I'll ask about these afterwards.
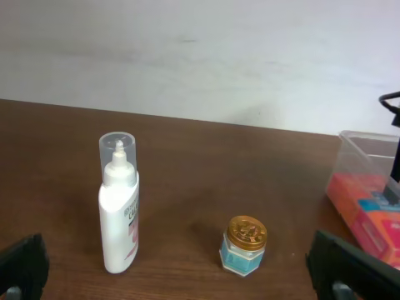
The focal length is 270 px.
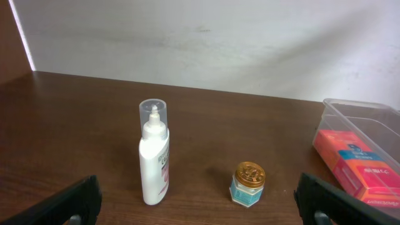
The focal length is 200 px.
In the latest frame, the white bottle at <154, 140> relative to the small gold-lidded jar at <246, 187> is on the left.
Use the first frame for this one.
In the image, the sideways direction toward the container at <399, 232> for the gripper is right.
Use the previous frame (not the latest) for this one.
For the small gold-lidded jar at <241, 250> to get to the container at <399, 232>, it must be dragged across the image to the right.
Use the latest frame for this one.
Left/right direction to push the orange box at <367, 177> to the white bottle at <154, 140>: left.
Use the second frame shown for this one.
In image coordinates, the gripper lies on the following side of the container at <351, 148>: left.
